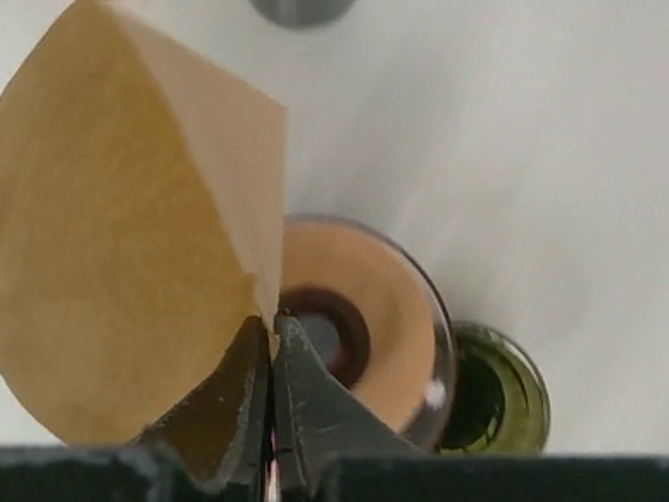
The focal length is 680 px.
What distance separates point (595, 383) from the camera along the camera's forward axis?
1.572 feet

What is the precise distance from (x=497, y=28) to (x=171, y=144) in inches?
15.45

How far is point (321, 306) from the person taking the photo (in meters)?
0.338

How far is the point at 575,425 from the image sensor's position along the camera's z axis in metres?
0.477

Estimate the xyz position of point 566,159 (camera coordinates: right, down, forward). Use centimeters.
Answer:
(16.2, -6.4, 48.8)

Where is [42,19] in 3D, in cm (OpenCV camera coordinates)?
(-21.9, -17.3, 48.6)

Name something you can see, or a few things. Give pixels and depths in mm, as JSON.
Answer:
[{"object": "dripper", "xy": [371, 325], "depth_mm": 336}, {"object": "brown paper coffee filter", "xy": [118, 247], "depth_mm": 158}]

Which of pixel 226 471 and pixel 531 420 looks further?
pixel 531 420

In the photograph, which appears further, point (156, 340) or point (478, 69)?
point (478, 69)

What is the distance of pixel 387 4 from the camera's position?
1.614ft

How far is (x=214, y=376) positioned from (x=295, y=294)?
23.4 centimetres

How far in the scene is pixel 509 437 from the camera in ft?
1.369

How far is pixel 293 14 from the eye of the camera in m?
0.476

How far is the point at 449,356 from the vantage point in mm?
345

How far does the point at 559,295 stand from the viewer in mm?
482

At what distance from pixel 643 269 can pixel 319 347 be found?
0.875ft

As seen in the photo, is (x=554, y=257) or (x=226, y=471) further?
(x=554, y=257)

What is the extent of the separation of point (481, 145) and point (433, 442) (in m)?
0.227
